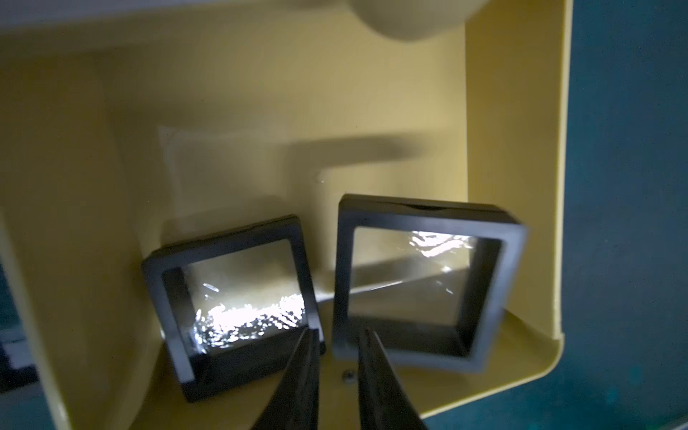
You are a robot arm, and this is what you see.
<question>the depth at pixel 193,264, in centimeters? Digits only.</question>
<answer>12.7</answer>
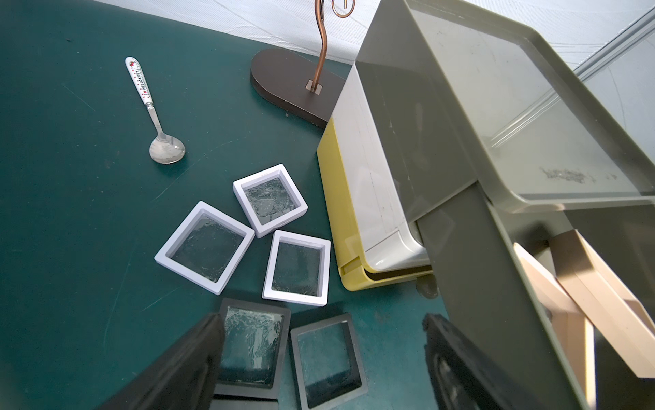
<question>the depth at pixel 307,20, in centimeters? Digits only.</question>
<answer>42.9</answer>
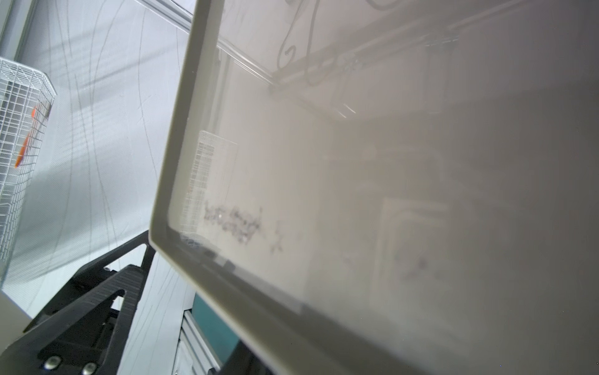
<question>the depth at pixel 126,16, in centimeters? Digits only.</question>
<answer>46.5</answer>
